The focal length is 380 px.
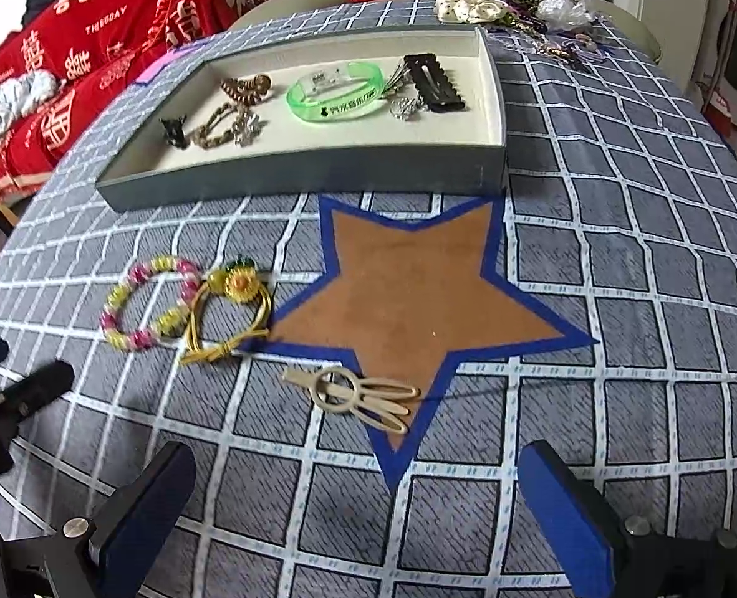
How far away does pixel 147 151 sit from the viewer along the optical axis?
0.283 m

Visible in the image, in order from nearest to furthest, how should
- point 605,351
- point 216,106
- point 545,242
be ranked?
point 605,351, point 545,242, point 216,106

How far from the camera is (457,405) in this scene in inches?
5.70

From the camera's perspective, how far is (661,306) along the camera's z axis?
0.150m

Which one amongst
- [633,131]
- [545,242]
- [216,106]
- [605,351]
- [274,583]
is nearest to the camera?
[274,583]

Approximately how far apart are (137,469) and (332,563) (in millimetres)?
105

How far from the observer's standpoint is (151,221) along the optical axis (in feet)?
0.789

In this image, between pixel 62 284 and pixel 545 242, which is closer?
pixel 545 242

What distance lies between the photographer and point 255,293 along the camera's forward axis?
0.185m

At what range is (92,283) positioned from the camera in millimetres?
224

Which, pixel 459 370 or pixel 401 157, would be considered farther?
pixel 401 157

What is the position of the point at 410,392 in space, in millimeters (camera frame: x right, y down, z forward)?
(17, 37, 150)

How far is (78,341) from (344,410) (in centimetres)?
18.9

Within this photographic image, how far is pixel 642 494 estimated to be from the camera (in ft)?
0.359

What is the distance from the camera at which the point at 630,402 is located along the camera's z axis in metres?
0.130

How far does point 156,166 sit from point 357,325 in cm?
24.5

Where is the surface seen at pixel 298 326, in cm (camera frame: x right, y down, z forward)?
(-3.3, 1.3, 17.6)

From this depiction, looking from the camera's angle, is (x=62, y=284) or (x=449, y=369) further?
(x=62, y=284)

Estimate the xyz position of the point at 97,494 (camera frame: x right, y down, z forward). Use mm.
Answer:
(-141, 98, 143)

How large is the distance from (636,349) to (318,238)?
167 millimetres

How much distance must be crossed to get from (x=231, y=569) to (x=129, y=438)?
0.086 m

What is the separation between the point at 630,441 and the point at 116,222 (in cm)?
35.6

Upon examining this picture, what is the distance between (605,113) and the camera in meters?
0.239
